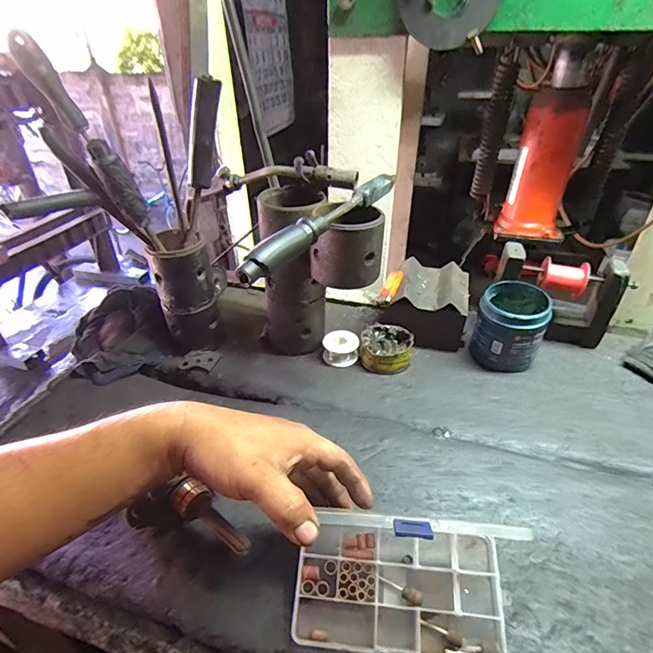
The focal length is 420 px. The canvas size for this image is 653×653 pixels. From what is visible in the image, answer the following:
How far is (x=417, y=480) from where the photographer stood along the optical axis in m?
0.47

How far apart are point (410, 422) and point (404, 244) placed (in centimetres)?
73.4

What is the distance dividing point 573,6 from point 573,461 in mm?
591

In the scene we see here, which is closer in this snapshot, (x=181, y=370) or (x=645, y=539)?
(x=645, y=539)

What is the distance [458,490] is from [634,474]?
0.677 feet

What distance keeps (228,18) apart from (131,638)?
2.385 feet

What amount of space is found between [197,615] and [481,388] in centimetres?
43.6

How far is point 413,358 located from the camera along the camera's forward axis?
0.64m

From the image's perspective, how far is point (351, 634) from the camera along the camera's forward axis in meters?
0.35

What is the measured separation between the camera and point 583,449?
1.632 feet

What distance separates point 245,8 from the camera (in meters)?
1.98

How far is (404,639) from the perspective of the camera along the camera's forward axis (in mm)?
341

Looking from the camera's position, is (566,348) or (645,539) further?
(566,348)

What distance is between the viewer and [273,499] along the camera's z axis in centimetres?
27.5

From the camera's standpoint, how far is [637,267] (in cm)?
101.2

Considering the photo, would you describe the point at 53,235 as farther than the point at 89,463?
Yes

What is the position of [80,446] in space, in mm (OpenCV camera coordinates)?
(-173, 85, 289)

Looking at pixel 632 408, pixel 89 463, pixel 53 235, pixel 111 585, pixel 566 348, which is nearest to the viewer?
pixel 89 463

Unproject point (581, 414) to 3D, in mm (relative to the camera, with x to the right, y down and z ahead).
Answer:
(333, 116, 541)

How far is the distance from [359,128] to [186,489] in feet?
2.14

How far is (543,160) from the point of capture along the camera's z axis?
0.78 metres

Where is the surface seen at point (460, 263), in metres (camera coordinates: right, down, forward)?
(0.375, -0.174, 1.166)

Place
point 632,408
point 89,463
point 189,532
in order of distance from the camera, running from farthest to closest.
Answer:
1. point 632,408
2. point 189,532
3. point 89,463
